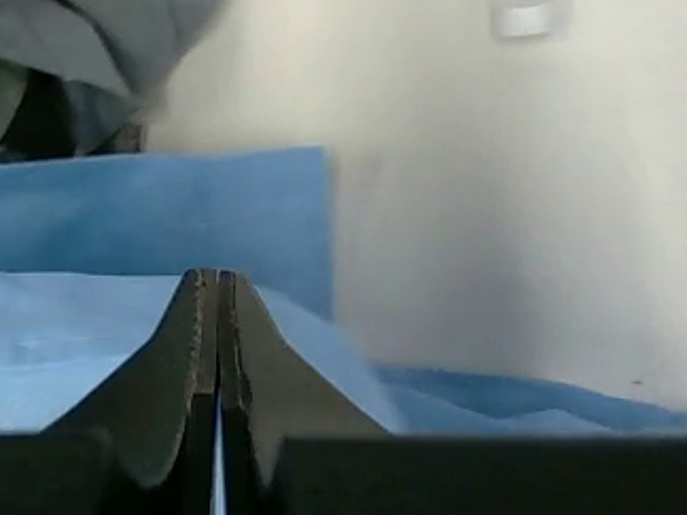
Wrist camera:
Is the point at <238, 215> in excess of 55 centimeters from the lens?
nope
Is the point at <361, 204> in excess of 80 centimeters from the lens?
nope
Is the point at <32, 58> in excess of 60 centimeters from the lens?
nope
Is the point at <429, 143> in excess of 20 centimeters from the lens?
yep
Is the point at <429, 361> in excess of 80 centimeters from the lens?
nope
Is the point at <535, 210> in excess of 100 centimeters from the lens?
nope
